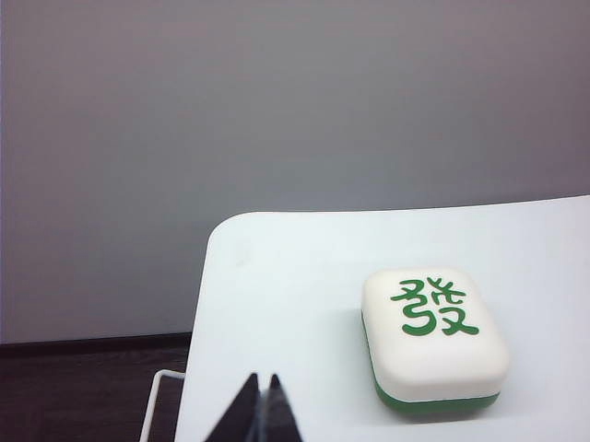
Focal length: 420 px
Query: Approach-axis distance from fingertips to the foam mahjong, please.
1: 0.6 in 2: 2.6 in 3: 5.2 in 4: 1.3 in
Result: 3
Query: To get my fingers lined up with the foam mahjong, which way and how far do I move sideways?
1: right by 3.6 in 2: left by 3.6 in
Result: 1
